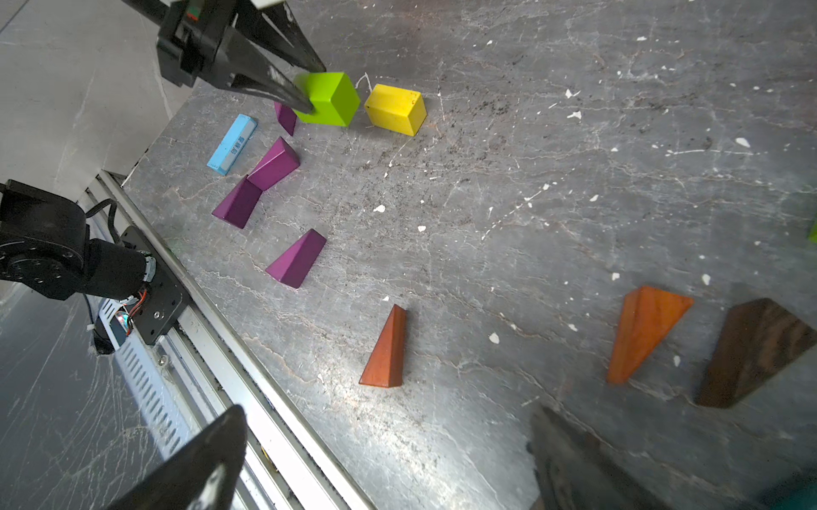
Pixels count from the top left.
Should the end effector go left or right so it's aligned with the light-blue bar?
left
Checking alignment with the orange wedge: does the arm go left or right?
right
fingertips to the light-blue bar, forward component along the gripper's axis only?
35.9 centimeters
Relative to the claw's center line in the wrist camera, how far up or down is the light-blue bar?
up 4.0 centimeters
